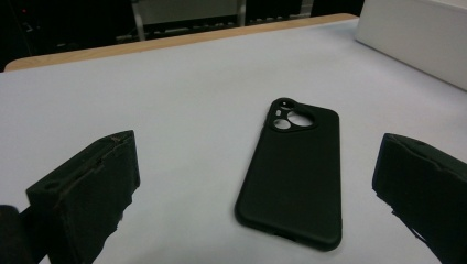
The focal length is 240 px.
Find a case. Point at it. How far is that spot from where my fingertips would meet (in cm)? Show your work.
Where the fingertips would meet: pixel (255, 146), depth ≈ 11.2 cm
Case: pixel (293, 176), depth ≈ 19.8 cm
Forward = object depth - fingertip depth = 19.8 - 11.2 = 8.6 cm
Right of the fingertips ≈ 4.0 cm
Down from the fingertips ≈ 3.0 cm
Straight-line distance = sqrt(forward^2 + right^2 + down^2) = sqrt(8.6^2 + 4.0^2 + 3.0^2) = 9.9 cm
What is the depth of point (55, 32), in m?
1.606
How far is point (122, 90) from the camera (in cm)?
29.9
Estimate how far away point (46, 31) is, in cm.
153.3
